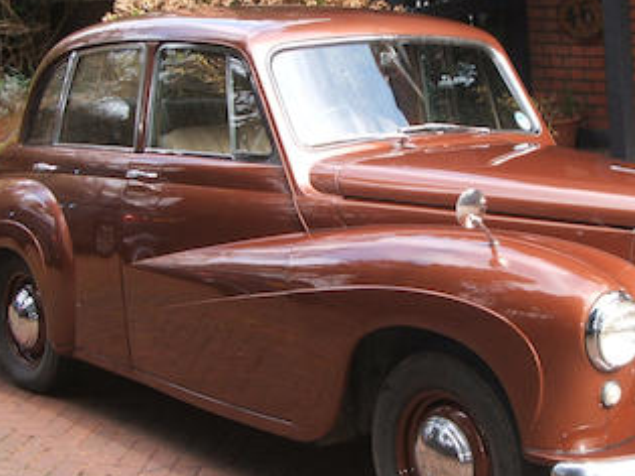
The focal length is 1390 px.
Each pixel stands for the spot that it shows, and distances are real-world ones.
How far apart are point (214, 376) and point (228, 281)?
430mm

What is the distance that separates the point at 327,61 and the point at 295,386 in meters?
1.38

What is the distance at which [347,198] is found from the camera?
17.3 ft

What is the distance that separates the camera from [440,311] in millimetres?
4509

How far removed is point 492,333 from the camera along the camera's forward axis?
14.3 feet

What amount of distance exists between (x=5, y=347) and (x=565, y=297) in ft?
12.8

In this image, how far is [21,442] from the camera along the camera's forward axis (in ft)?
21.1

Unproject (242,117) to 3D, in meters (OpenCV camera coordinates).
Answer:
(-0.30, -0.49, 5.66)

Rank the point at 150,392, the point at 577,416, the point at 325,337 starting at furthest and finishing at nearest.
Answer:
the point at 150,392 > the point at 325,337 > the point at 577,416

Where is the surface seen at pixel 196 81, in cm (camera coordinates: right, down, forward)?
(-51, -66, 591)

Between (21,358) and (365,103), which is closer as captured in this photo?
(365,103)

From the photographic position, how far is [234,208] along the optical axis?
5.58 metres

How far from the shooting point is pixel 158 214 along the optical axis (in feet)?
19.5

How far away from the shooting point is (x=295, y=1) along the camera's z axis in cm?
988

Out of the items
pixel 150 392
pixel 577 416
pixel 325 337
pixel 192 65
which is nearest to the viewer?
pixel 577 416

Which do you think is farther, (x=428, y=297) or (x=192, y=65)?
(x=192, y=65)

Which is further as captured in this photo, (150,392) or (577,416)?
(150,392)

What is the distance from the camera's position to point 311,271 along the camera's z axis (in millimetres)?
5064

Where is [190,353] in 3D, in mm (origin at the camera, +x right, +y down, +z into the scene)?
(-523, 478, 5766)

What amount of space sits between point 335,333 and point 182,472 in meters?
1.34

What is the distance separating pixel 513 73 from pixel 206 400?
197 centimetres

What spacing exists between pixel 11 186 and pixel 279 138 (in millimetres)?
2007

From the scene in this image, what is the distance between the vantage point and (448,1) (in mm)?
11500
